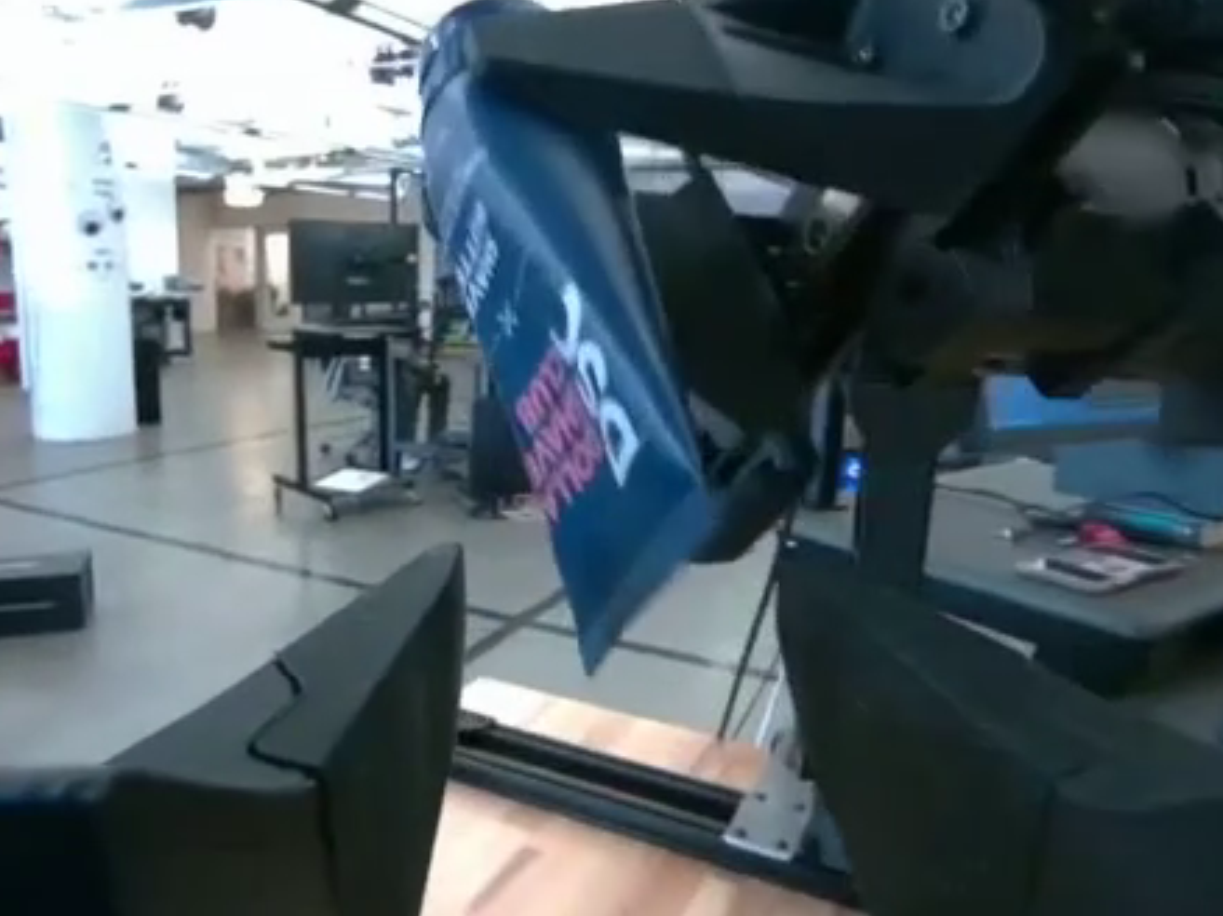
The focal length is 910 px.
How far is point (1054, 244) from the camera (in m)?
0.154
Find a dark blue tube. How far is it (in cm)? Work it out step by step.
Pixel: (529, 205)
Edges: (474, 1), (638, 610)
Apparent size = √((638 − 474)² + (610 − 1)²) = 631 px
Actual size ≈ 9.0 cm
Distance from the camera = focal length × actual size ÷ apparent size = 910 × 9.0 ÷ 631 = 13.0 cm
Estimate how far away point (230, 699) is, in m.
0.067
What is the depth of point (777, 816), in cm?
66.0
